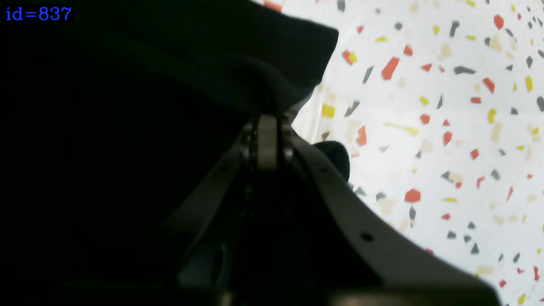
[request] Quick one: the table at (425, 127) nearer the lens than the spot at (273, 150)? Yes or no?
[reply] no
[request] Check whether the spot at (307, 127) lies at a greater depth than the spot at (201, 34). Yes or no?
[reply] yes
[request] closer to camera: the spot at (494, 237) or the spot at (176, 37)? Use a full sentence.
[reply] Of the spot at (494, 237) and the spot at (176, 37), the lower depth value goes to the spot at (176, 37).
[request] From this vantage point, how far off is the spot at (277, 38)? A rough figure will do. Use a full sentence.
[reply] The picture puts the spot at (277, 38) at a depth of 16 cm.
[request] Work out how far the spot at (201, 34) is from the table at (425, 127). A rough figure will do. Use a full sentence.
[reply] The spot at (201, 34) and the table at (425, 127) sit about 18 cm from each other.
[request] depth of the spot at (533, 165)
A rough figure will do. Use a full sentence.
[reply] The spot at (533, 165) appears at a camera distance of 20 cm.
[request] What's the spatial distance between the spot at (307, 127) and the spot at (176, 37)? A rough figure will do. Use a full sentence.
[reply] The actual distance between the spot at (307, 127) and the spot at (176, 37) is close to 11 cm.
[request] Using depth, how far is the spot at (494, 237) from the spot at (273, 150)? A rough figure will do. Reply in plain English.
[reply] Straight-line distance, the spot at (494, 237) to the spot at (273, 150): 22 cm.
